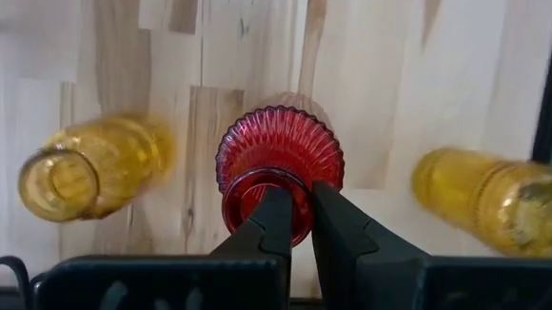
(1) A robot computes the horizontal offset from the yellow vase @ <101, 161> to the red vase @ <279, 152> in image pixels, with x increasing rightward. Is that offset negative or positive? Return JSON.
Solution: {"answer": "positive"}
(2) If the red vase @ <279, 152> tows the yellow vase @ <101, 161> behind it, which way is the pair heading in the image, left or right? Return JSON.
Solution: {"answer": "right"}
